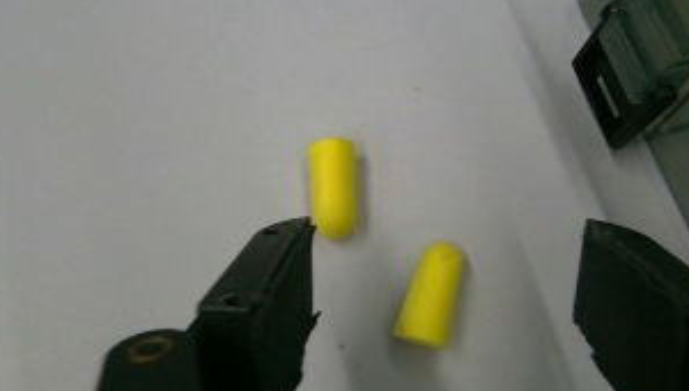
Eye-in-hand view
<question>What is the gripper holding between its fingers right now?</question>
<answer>The gripper isn't holding anything; its fingers are open.</answer>
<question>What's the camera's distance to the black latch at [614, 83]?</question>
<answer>0.117 metres</answer>
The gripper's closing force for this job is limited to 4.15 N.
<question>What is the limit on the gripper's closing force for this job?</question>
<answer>The closing force is limited to 4.15 N.</answer>
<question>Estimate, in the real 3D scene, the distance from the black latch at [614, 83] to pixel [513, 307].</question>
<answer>0.060 metres</answer>
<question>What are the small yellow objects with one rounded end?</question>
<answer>They look like foam earplugs.</answer>
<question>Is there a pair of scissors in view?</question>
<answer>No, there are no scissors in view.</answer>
